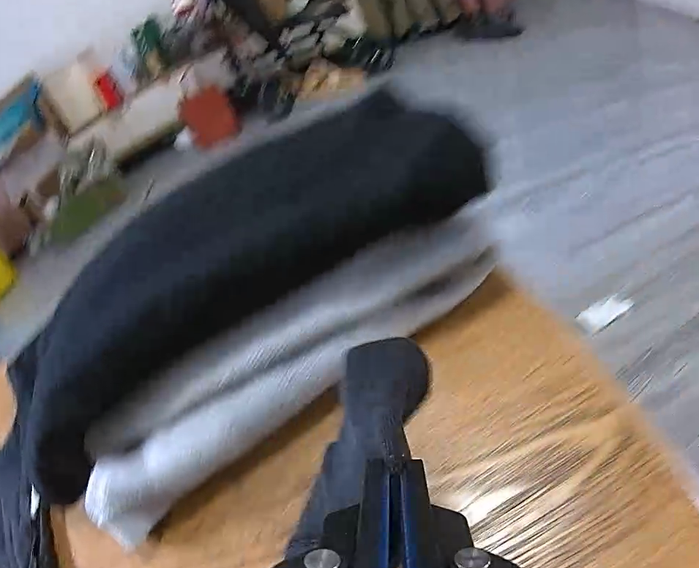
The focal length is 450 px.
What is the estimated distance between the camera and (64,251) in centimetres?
178.5

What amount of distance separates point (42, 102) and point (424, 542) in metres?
2.43

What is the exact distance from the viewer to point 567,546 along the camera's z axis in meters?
0.16

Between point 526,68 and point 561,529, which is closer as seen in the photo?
point 561,529

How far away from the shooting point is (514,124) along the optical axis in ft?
4.09

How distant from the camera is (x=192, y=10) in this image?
1.53 metres

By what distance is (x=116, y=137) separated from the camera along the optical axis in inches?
76.43

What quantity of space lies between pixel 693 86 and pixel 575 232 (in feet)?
3.47

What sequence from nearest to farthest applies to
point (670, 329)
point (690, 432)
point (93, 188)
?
point (690, 432), point (670, 329), point (93, 188)

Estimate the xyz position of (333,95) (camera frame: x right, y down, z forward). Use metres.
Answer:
(-0.082, -0.847, 1.894)

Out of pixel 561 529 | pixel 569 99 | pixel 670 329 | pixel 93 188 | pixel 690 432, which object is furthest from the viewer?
pixel 93 188

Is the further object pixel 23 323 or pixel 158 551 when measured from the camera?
pixel 23 323

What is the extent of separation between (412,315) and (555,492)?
0.415 feet

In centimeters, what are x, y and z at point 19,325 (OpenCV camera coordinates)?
(-137.0, 11.1, 149.4)

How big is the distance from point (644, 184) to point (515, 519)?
1.01m

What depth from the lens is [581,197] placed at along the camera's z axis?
0.93 meters

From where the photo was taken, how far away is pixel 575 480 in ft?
0.58

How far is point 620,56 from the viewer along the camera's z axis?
4.829ft

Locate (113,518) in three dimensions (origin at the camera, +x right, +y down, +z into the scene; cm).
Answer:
(-14.2, 13.0, 21.1)

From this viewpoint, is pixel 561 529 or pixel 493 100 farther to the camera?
pixel 493 100

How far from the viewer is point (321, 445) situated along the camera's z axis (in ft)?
0.78

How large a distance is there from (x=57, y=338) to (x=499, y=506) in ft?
0.88

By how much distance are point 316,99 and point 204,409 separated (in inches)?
75.02
